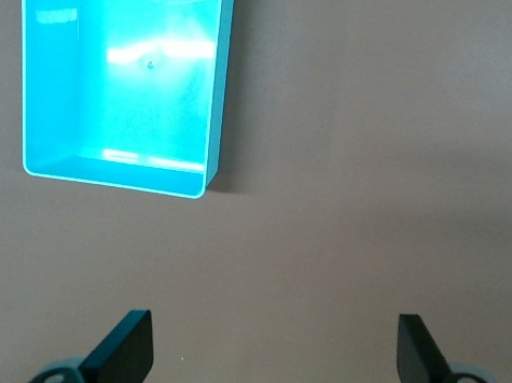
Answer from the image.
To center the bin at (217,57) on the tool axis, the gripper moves 9.6 centimetres to the left and 18.3 centimetres up.
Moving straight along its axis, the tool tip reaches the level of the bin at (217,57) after 37.1 centimetres.
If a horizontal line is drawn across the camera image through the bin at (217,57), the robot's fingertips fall below it.
